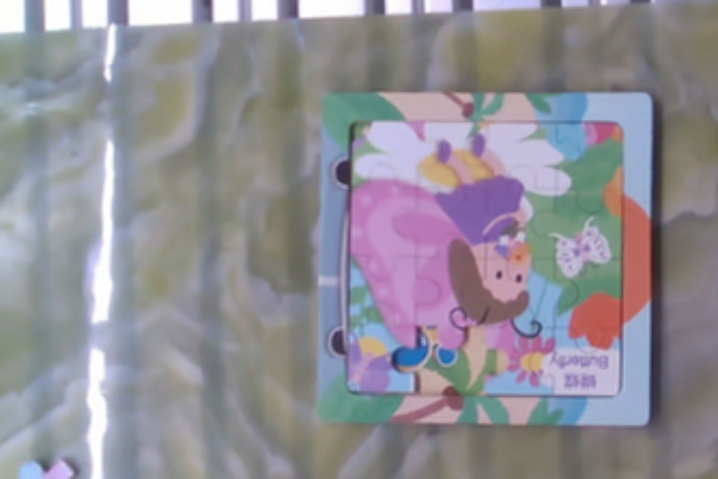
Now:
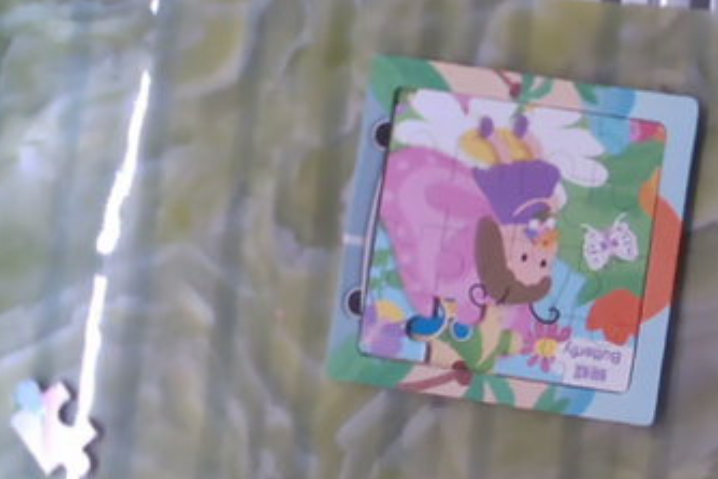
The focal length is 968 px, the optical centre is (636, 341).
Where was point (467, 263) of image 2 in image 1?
[444, 288]
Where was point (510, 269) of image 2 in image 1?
[487, 288]
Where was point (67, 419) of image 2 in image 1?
out of view
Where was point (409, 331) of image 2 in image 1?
[395, 364]
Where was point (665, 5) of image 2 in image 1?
[605, 4]
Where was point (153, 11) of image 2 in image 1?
[107, 81]
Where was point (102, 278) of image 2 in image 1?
[92, 351]
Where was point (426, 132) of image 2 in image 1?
[386, 163]
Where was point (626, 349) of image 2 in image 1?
[612, 352]
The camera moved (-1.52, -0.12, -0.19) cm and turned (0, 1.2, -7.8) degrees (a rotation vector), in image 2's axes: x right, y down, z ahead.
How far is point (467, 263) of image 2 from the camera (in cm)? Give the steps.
Match in image 1: (444, 288)
Lens distortion: small
Without the rotation = (444, 288) rotated by (0, -1.2, 7.8) degrees = (432, 261)
Disparity in x = 432 - 467 = -35 px
Pixels from centre = 432 - 636 = -204 px
Depth = (focal length × move right - pixels from centre × move ahead) / disparity = (968 × (-1.52) - (-204) × (-0.19)) / (-35) = (-1471.36 - 38.76) / (-35) = -1510.12 / (-35) = 43.1 cm
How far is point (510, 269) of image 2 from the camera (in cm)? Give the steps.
Match in image 1: (487, 288)
Lens distortion: small
Without the rotation = (487, 288) rotated by (0, -1.2, 7.8) degrees = (475, 267)
Disparity in x = 475 - 510 = -35 px
Pixels from centre = 475 - 636 = -161 px
Depth = (focal length × move right - pixels from centre × move ahead) / disparity = (968 × (-1.52) - (-161) × (-0.19)) / (-35) = (-1471.36 - 30.59) / (-35) = -1501.95 / (-35) = 42.9 cm
